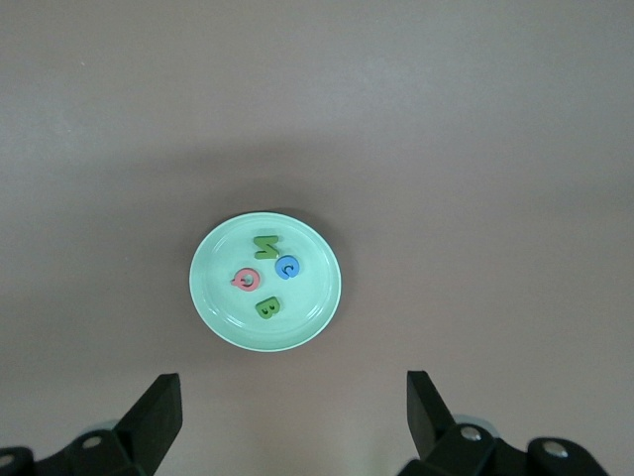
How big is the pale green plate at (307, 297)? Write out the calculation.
Actual span ≈ 19.7 cm
Edge pixels: (213, 230), (317, 334)
Span in the image = √((317 − 213)² + (334 − 230)²) = 147 px
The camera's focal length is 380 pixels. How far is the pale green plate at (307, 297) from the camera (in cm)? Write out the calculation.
Distance from the camera = focal length × actual span ÷ span in the image = 380 × 19.7 ÷ 147 = 50.9 cm
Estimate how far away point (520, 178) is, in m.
0.488
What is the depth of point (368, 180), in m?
0.488
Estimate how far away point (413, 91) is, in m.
0.457
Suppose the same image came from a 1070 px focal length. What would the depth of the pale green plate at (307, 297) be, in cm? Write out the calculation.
Distance from the camera = focal length × actual span ÷ span in the image = 1070 × 19.7 ÷ 147 = 143.4 cm
